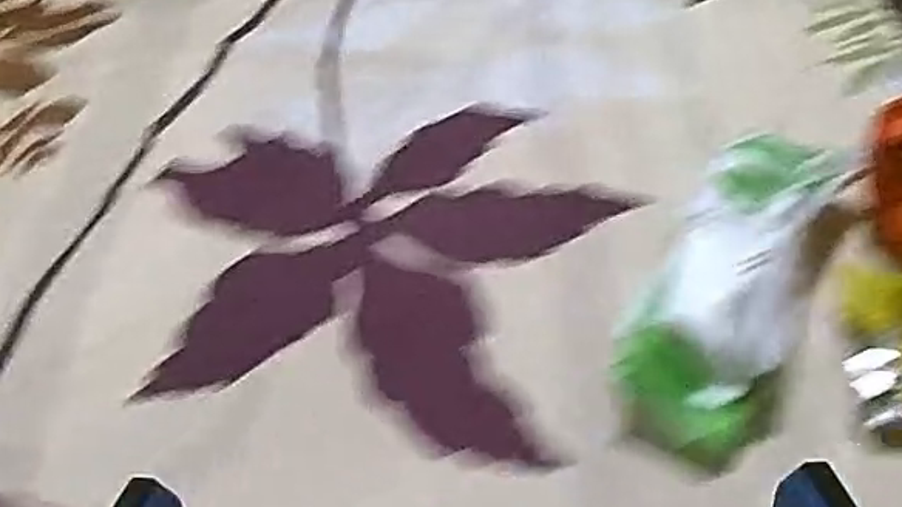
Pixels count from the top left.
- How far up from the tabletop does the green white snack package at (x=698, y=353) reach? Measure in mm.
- 24 mm
